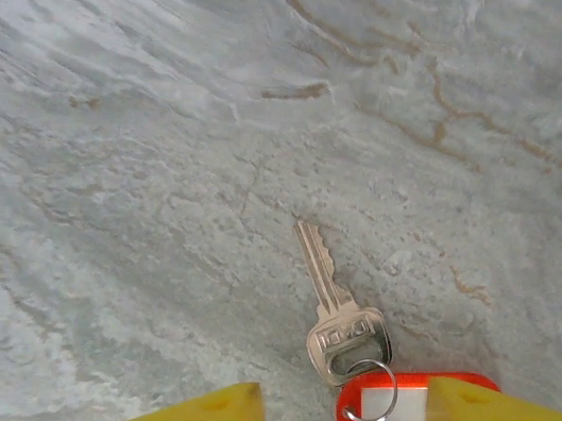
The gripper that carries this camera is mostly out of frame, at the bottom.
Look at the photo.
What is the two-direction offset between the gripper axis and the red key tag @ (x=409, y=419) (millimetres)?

It's 19 mm to the right and 25 mm down in the gripper's frame.

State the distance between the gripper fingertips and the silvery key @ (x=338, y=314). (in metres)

About 0.038 m.

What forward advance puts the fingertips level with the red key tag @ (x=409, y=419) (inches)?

Still 0.7 in.

